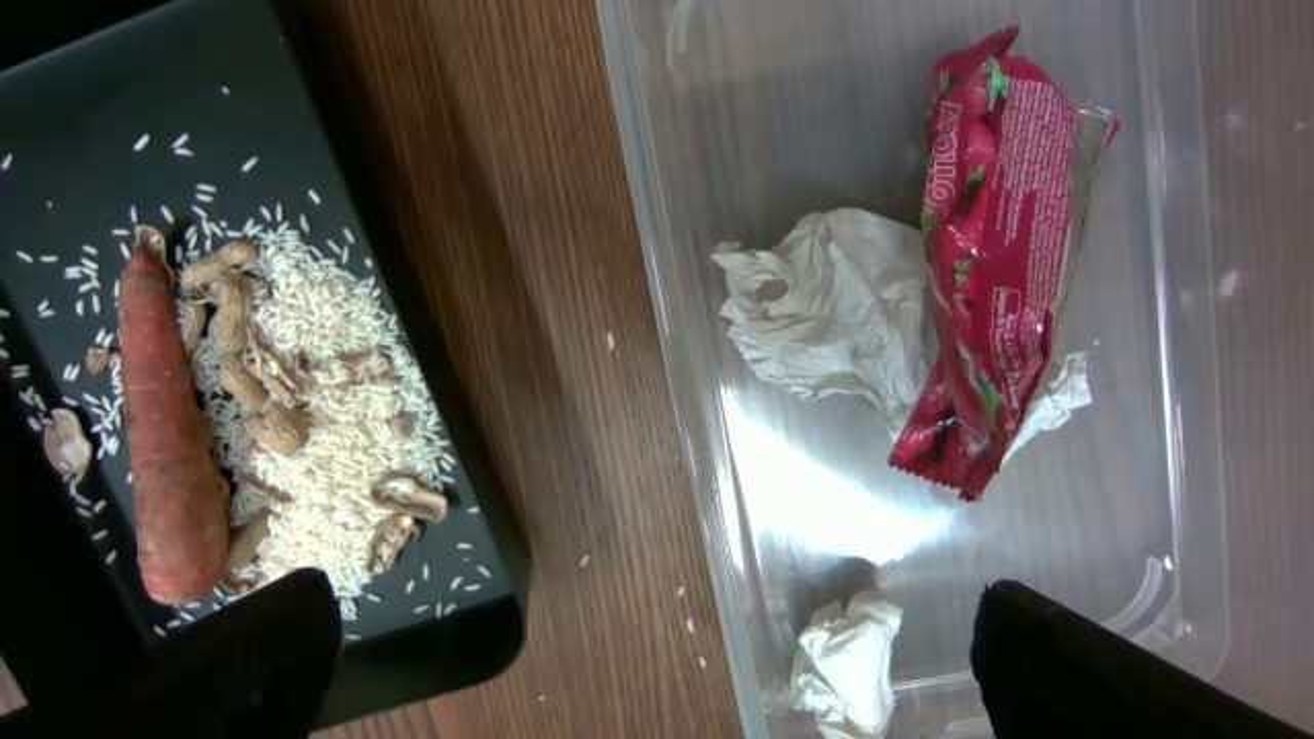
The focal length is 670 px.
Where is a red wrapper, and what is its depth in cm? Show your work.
Position in the image: (1000, 115)
Endpoints: (917, 474), (1035, 63)
Apparent size = sqrt((1035 - 917)**2 + (474 - 63)**2) = 428 px
True size ~ 12.7 cm
Distance from the camera = focal length * true size / apparent size = 670 * 12.7 / 428 = 19.9 cm
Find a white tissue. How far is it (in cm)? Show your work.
Position in the image: (842, 688)
Endpoints: (794, 660), (888, 668)
Apparent size = sqrt((888 - 794)**2 + (668 - 660)**2) = 94 px
True size ~ 3.4 cm
Distance from the camera = focal length * true size / apparent size = 670 * 3.4 / 94 = 24.2 cm
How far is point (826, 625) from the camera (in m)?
0.243
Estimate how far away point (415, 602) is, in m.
0.270
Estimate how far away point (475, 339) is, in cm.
25.3
